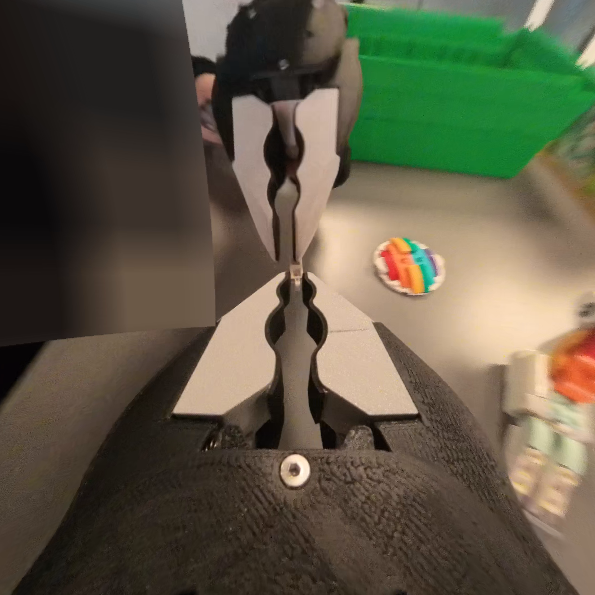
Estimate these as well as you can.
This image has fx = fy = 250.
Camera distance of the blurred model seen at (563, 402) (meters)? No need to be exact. 0.14 m.
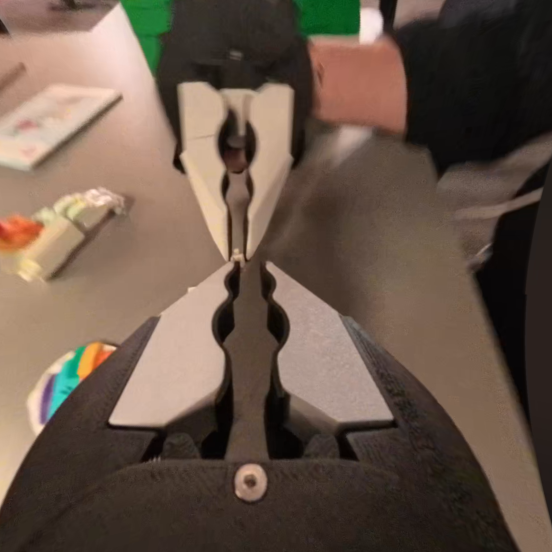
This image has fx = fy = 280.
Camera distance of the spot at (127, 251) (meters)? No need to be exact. 0.24 m.
